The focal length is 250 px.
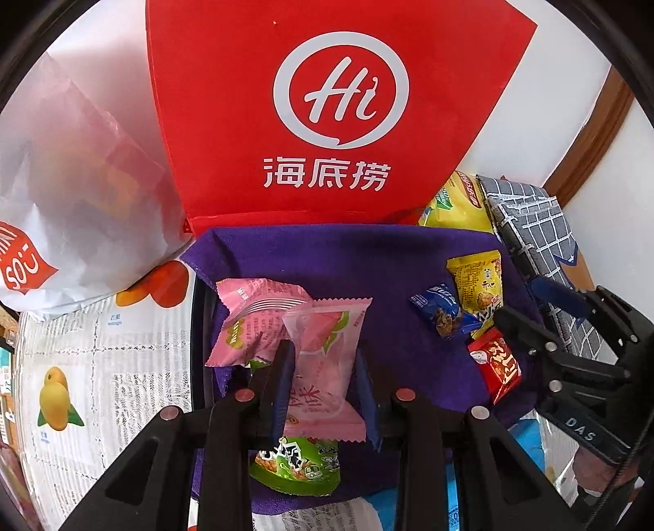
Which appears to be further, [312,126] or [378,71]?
[312,126]

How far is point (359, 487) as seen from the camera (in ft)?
0.386

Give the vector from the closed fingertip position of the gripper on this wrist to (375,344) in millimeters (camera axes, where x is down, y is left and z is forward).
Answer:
(15, -43, 70)

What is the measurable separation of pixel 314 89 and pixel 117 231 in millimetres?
170

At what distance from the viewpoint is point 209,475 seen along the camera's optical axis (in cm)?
4.1

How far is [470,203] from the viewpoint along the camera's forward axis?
0.278 metres

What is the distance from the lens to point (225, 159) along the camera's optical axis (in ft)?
0.475

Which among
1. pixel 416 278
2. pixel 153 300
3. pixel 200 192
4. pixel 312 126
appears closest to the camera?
pixel 312 126

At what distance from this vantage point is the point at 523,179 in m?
0.365

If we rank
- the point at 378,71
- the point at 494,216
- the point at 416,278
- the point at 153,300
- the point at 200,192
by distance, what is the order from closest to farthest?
the point at 378,71, the point at 200,192, the point at 153,300, the point at 416,278, the point at 494,216

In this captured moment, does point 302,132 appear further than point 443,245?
No

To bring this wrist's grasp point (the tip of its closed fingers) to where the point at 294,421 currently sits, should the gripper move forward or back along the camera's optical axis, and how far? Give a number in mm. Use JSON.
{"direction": "back", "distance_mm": 22}

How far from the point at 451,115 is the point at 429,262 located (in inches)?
6.11

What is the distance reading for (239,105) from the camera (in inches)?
4.43

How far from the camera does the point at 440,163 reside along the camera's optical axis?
17.3cm

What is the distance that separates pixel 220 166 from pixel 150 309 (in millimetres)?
137

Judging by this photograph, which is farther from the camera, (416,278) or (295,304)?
(416,278)

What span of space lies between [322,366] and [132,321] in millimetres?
179

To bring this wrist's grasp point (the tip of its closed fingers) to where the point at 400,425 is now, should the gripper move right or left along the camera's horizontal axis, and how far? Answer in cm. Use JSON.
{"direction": "right", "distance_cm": 2.4}

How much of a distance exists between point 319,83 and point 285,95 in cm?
2.1

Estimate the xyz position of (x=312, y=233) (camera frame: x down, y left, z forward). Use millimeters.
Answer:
(-44, 9, 214)

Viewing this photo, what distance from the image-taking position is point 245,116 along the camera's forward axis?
120 millimetres

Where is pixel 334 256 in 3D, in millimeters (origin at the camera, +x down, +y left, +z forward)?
(-25, -10, 231)

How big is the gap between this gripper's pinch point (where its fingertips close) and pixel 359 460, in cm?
9.8

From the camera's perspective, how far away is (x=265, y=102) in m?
0.115

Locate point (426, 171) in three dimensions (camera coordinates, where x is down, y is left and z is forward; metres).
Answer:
(-0.093, -0.086, 0.180)

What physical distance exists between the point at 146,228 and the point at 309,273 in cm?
15.1
